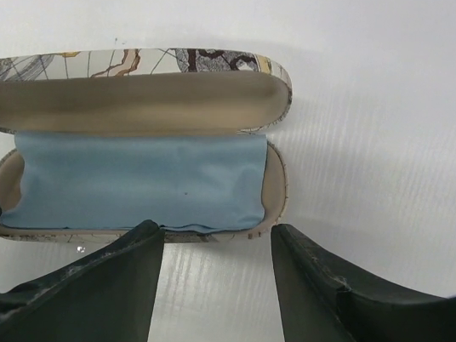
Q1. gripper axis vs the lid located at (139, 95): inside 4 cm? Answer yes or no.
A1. no

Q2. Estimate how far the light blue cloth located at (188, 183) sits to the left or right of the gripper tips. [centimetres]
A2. 1.5 cm left

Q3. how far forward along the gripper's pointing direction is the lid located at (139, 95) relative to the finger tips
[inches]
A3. roughly 1.7 in

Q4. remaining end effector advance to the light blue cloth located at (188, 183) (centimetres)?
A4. roughly 3.1 cm

